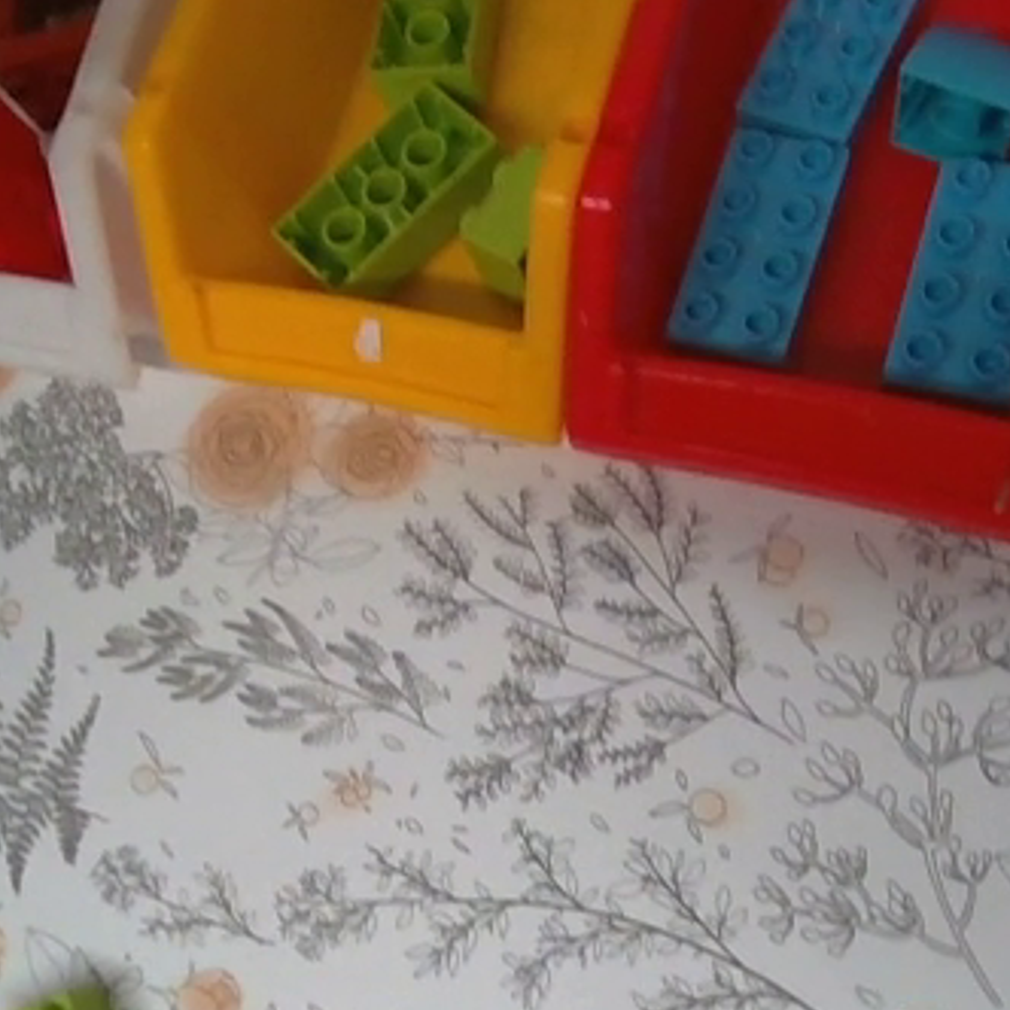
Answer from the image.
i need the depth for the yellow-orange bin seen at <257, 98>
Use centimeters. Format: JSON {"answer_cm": 33.4}
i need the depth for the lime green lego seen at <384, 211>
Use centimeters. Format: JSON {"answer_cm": 34.1}
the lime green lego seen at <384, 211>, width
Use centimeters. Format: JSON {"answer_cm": 3.7}
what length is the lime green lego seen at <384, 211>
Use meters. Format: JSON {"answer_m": 0.064}
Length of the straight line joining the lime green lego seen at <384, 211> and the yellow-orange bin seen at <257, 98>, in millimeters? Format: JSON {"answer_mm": 47}
